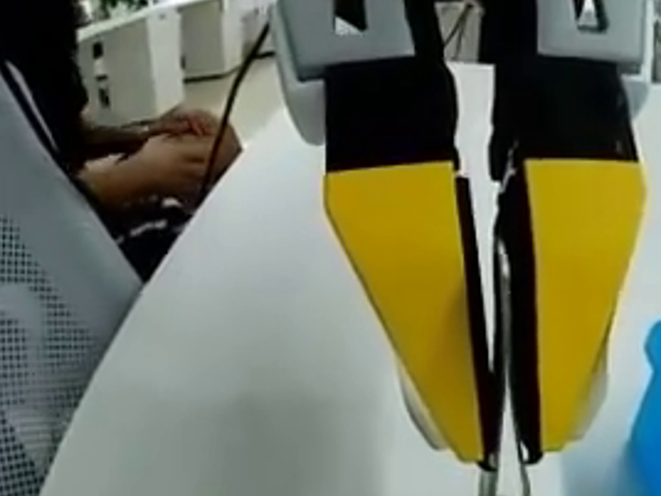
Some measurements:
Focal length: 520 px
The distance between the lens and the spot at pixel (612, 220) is 7.3 centimeters.
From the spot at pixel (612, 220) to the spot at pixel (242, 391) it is 17.8 centimeters.
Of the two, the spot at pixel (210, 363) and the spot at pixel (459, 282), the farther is the spot at pixel (210, 363).
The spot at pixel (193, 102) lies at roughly 355.8 centimeters from the camera.
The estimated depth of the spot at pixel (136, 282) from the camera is 29.8 centimeters.
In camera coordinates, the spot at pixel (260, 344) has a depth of 24.1 centimeters.
